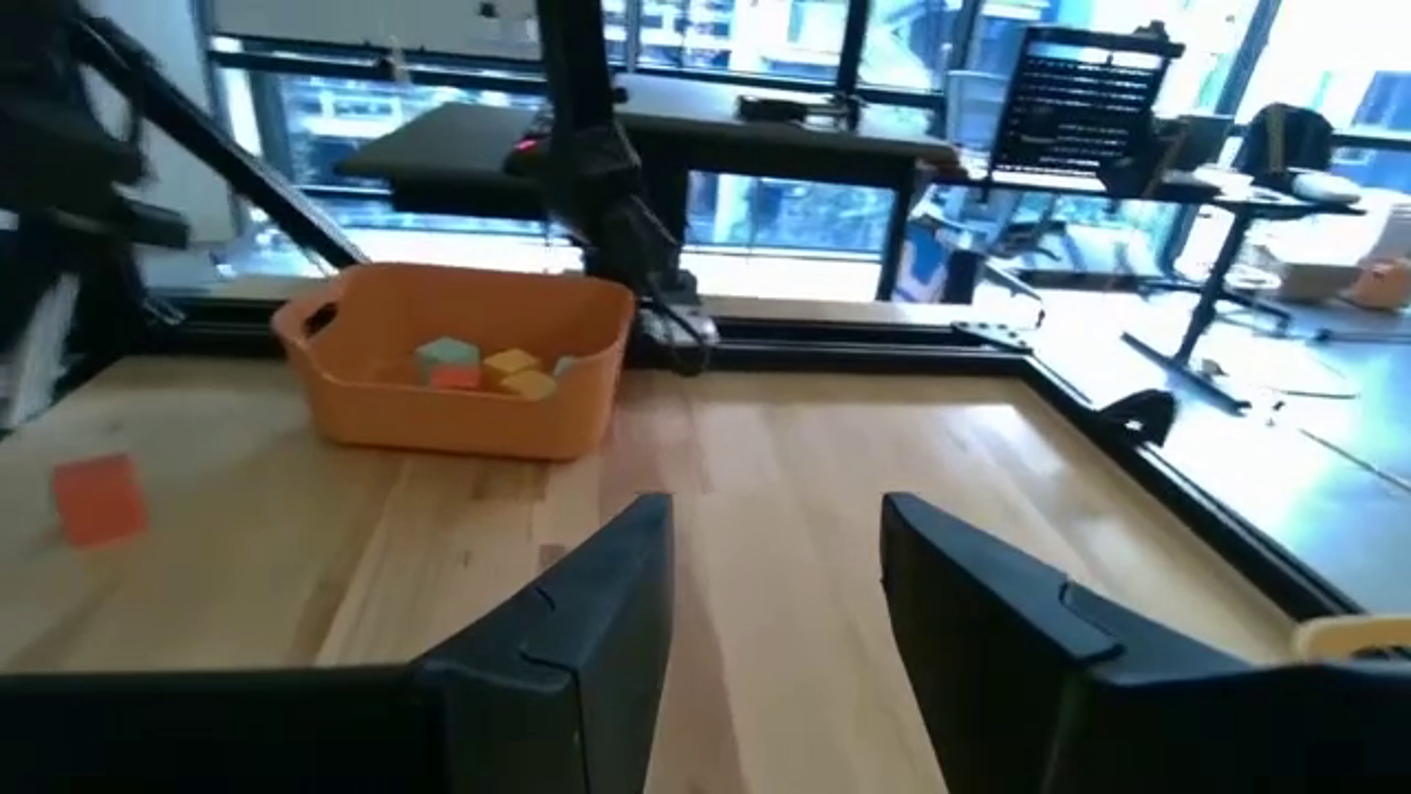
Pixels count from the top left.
On which side should I place a label so it stays clear of the orange tray at x=356, y=327, left or right?
right
If a slot were cut just big enough for the orange tray at x=356, y=327 to pass through lying flat, could the orange block at x=100, y=503 also pass through it?
yes
If claim one is that the orange tray at x=356, y=327 is narrower than the orange block at x=100, y=503 and claim two is that the orange tray at x=356, y=327 is wider than the orange block at x=100, y=503, which is accurate, claim one or claim two?
claim two
